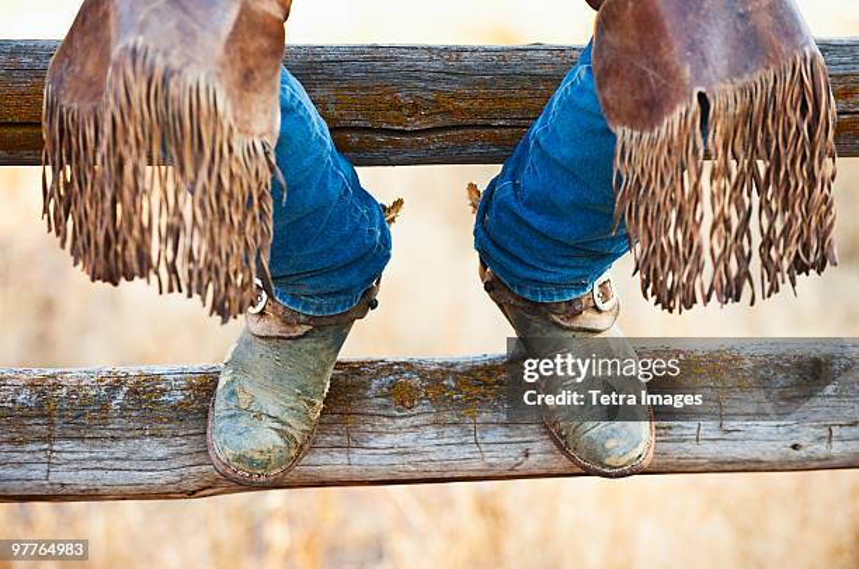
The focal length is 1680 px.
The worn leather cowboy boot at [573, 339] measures 0.11 m across.
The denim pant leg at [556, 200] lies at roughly 1.52 m from the camera.
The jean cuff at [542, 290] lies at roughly 1.68 m from the camera.
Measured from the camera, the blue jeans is 1.58 m away.
